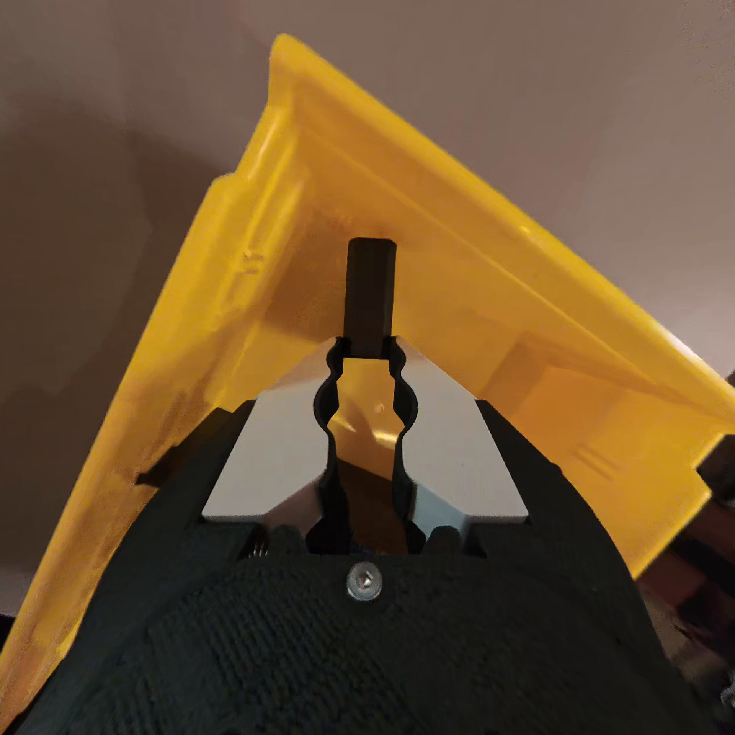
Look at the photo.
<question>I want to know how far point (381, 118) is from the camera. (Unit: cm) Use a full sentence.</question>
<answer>The z-distance from the camera to point (381, 118) is 7.4 cm.</answer>
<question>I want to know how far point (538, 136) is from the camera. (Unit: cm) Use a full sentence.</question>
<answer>The z-distance from the camera to point (538, 136) is 17.6 cm.</answer>
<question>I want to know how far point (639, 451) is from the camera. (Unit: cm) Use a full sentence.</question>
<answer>The z-distance from the camera to point (639, 451) is 15.0 cm.</answer>
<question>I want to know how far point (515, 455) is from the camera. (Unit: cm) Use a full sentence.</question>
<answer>The z-distance from the camera to point (515, 455) is 7.7 cm.</answer>
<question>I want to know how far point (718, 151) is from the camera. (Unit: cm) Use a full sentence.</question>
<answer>The z-distance from the camera to point (718, 151) is 19.4 cm.</answer>
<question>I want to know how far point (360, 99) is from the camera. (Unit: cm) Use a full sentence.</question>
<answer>The z-distance from the camera to point (360, 99) is 7.2 cm.</answer>
